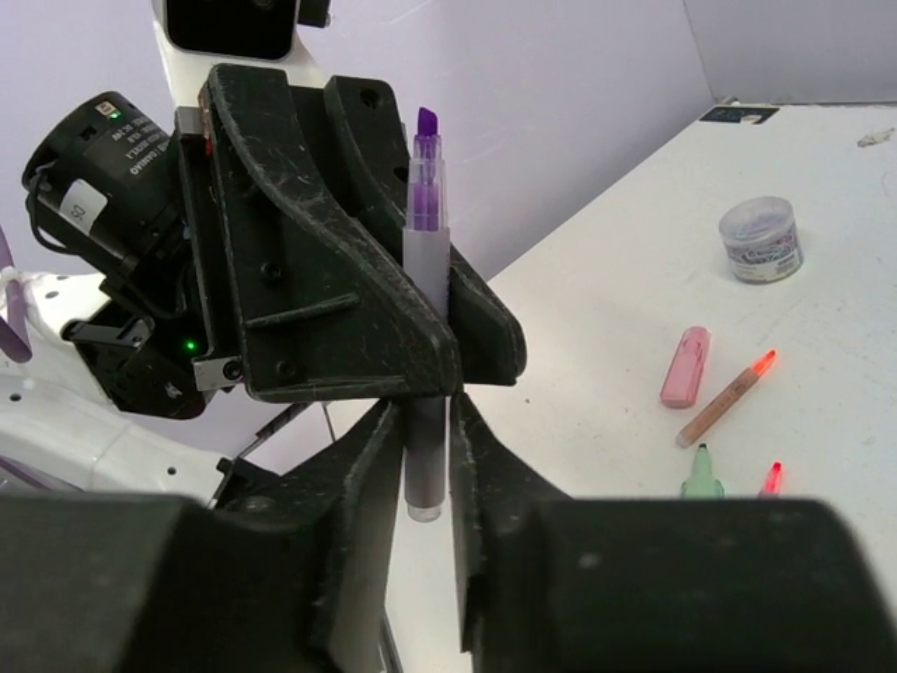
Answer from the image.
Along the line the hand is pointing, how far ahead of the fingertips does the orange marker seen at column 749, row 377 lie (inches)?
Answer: roughly 6.5 inches
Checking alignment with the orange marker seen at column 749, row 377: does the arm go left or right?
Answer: right
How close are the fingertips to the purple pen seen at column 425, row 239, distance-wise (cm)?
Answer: roughly 4.6 centimetres
